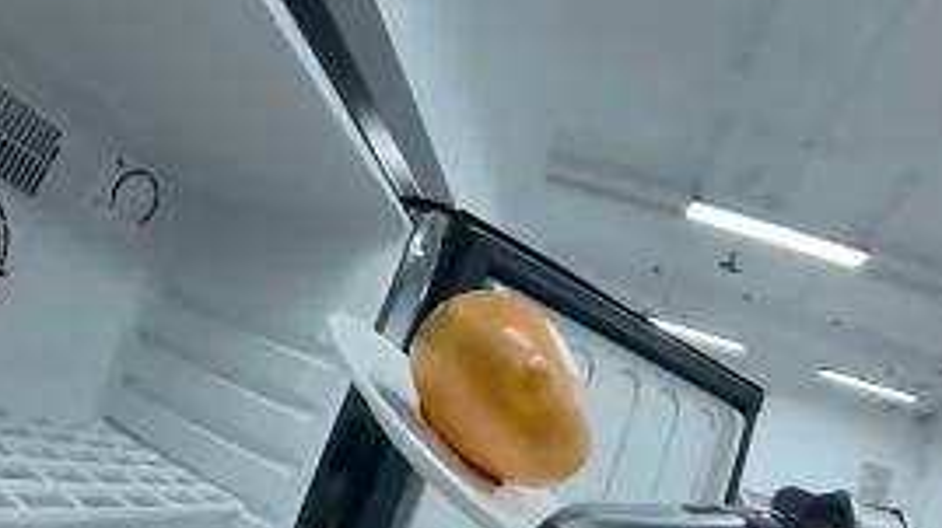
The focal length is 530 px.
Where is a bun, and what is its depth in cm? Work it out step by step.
Pixel: (499, 386)
Endpoints: (414, 388), (586, 388)
Apparent size = 586 - 414 = 172 px
Physical size ≈ 6.9 cm
Depth = focal length * physical size / apparent size = 530 * 6.9 / 172 = 21.3 cm
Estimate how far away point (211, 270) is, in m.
0.406
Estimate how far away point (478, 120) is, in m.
2.697
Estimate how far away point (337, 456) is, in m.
0.362
